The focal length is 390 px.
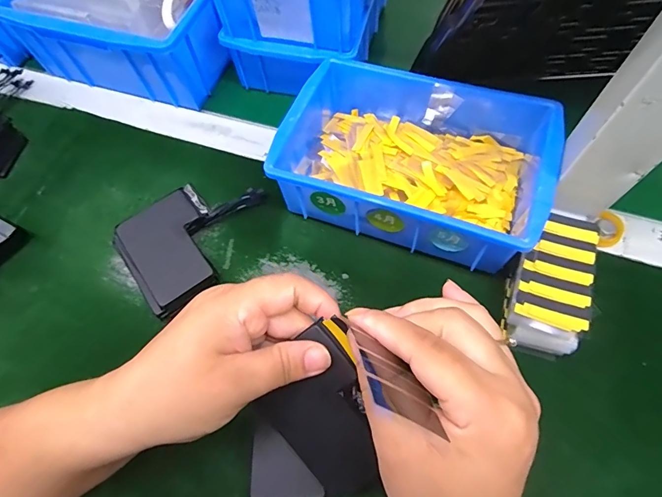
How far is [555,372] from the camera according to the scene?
0.278 meters

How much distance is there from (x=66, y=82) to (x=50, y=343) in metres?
0.296

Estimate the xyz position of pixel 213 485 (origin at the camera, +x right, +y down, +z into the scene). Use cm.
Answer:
(-7.7, 15.5, 25.6)

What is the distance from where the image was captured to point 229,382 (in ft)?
0.591

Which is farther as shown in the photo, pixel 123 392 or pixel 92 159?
pixel 92 159

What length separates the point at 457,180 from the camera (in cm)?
31.7

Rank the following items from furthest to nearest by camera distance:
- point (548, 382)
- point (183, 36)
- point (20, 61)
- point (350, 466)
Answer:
point (20, 61), point (183, 36), point (548, 382), point (350, 466)

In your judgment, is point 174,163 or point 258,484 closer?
point 258,484

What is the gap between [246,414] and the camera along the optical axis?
0.887 ft

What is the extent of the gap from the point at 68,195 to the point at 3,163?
0.077 m

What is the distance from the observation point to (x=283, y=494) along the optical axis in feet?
0.779

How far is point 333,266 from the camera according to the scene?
0.324m

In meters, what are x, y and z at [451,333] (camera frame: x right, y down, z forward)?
(0.054, 0.038, 0.176)

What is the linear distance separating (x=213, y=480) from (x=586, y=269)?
0.287m

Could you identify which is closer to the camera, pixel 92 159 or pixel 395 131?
pixel 395 131

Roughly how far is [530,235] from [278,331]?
0.168 metres

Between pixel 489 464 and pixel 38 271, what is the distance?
1.196 ft

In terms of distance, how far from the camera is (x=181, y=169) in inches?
14.35

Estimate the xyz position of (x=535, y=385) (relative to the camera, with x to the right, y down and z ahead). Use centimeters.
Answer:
(14.5, 9.7, 27.7)

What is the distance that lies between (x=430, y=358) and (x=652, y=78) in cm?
17.3

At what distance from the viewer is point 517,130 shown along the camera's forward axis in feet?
1.069

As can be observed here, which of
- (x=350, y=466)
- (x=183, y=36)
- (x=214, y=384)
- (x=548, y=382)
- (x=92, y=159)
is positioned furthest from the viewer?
(x=92, y=159)

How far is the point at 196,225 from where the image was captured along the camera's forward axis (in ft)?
1.080
